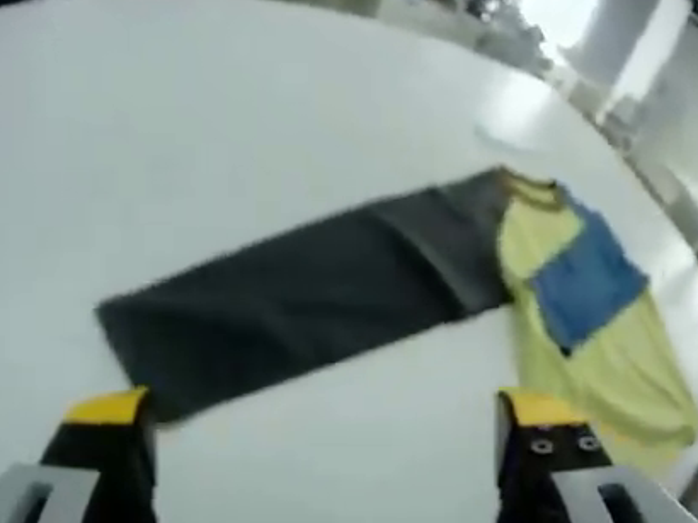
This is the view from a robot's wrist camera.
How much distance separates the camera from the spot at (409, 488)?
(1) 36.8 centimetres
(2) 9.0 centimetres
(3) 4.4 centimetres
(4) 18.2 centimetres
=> 4
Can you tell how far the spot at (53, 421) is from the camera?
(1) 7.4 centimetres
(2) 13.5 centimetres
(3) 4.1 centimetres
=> 2
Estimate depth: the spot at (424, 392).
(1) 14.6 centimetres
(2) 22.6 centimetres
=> 2
